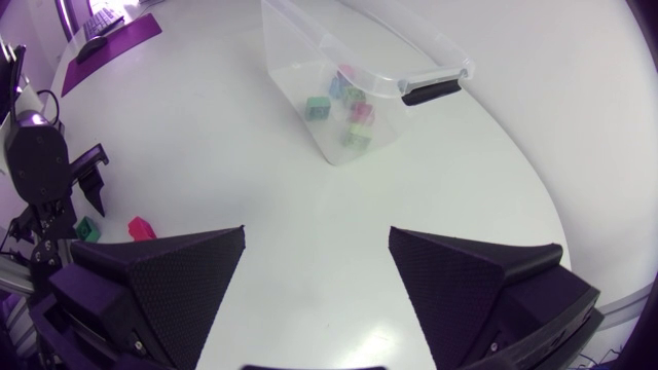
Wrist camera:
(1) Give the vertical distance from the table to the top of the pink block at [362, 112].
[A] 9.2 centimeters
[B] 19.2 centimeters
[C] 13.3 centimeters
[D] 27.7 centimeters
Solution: [C]
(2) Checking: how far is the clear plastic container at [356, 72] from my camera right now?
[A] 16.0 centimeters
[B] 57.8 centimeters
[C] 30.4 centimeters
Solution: [A]
